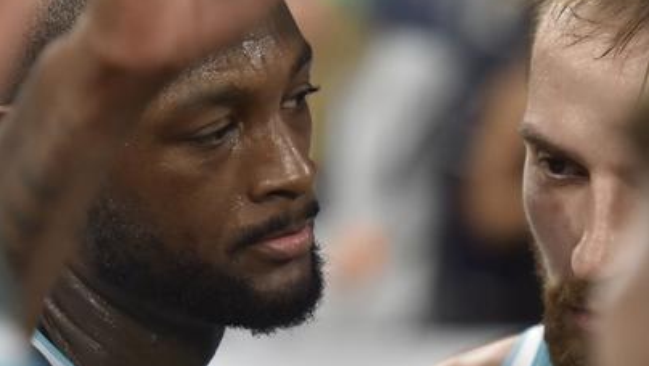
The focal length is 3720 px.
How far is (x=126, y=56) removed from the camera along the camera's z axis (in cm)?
323

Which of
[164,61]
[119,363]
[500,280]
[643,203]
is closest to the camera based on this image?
[643,203]

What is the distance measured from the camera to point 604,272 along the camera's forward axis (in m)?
4.84

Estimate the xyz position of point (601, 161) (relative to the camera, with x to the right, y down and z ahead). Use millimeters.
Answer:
(376, -29, 5048)

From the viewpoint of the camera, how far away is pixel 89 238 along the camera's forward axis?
5332 millimetres

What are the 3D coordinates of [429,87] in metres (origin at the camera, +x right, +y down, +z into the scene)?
(0.36, -0.33, 12.72)

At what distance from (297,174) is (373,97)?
762 cm

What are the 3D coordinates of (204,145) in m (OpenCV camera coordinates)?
(-0.17, -0.05, 5.31)

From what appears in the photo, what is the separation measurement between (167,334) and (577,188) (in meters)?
0.62

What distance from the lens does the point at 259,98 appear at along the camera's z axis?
532 centimetres

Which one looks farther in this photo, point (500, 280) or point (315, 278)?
point (500, 280)

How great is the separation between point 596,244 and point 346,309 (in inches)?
311

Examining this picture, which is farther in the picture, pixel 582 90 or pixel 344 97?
pixel 344 97

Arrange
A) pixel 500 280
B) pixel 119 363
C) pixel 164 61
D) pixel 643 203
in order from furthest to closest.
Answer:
1. pixel 500 280
2. pixel 119 363
3. pixel 164 61
4. pixel 643 203

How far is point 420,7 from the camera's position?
12871mm

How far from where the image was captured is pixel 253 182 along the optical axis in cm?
529

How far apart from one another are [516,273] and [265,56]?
23.4 feet

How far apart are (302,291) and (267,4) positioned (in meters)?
2.06

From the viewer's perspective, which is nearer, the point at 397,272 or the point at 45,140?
the point at 45,140

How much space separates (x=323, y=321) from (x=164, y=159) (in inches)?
300

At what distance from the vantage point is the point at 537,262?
5530mm

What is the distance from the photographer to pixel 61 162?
3.36 metres

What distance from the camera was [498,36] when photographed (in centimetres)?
1243
